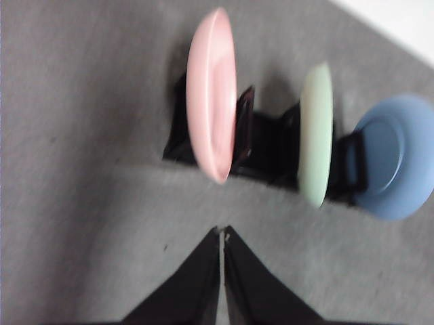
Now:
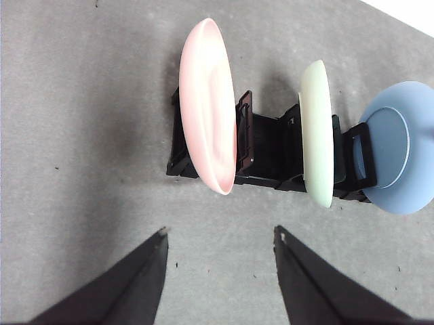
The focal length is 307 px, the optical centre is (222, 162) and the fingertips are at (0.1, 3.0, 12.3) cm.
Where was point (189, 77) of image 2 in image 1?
[197, 66]
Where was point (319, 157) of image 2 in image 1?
[315, 155]
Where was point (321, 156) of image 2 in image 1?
[317, 155]
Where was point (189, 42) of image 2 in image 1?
[200, 31]
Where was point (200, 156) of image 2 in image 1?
[201, 139]
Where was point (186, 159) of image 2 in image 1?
[184, 145]
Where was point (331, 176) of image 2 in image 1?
[326, 177]
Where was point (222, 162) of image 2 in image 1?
[219, 151]
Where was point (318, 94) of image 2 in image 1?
[320, 95]
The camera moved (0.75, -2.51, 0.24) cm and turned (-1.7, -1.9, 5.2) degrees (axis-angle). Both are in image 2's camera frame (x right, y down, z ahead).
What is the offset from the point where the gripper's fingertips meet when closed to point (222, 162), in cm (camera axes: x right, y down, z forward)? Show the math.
Same point in image 1: (219, 151)
Lens distortion: small
Without the rotation = (219, 151) rotated by (1.7, 1.9, -5.2) degrees = (228, 142)
Disparity in y = 142 - 162 = -20 px
Pixels from centre = 142 - 162 = -20 px
Depth = (focal length · move down - pixels from centre · move ahead) / disparity = (307 · (-2.51) - (-20) · 0.24) / (-20) = (-770.57 - (-4.8)) / (-20) = -765.77 / (-20) = 38.3 cm
Right of the camera = (x - centre x) · depth / focal length = (222 - 222) · 38.3 / 307 = 0.0 cm
Down from the camera = (y - centre y) · depth / focal length = (162 - 162) · 38.3 / 307 = 0.0 cm
Offset = (right, down, depth) - fingertips = (0.0, 0.0, 38.3) - (0.1, 3.0, 12.3) = (-0.1, -3.0, 26.0) cm
Between the fingers? no
